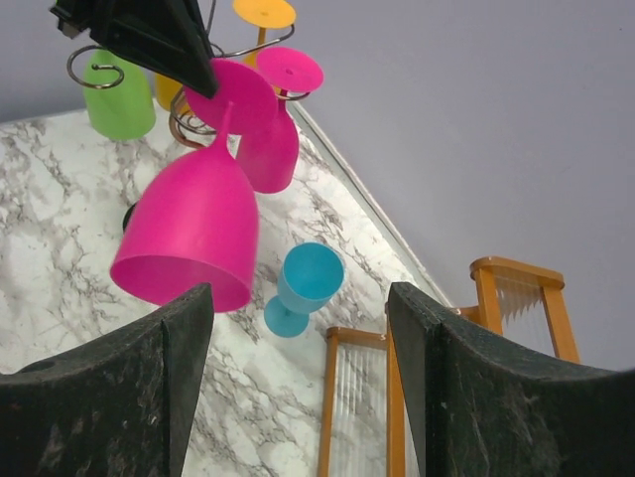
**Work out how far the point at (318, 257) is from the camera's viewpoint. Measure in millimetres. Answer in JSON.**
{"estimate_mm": 542}

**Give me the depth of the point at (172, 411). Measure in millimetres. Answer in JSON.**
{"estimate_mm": 103}

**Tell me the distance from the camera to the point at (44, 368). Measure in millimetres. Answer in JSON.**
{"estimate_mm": 73}

